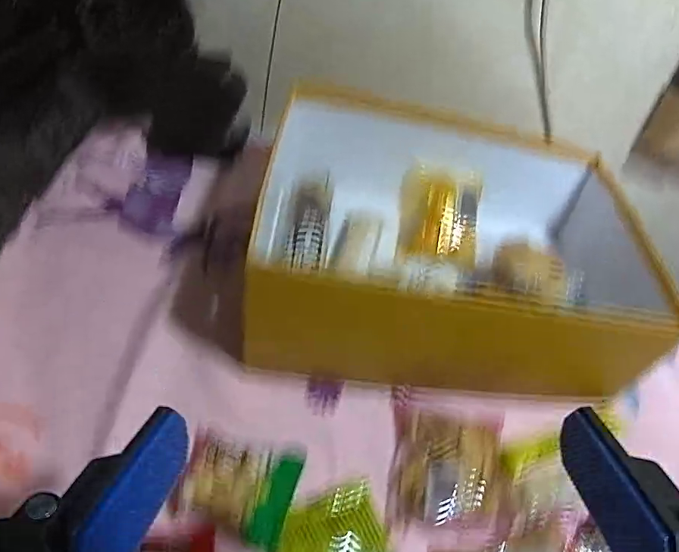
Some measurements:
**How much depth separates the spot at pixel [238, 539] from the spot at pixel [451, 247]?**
6.8 in

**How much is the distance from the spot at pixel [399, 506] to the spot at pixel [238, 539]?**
4.2 in

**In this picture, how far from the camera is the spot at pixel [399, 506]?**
11.0 in

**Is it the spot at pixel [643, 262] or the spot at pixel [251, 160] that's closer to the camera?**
the spot at pixel [643, 262]

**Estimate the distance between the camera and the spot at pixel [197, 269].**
15.1 in

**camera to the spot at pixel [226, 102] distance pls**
17.2 in

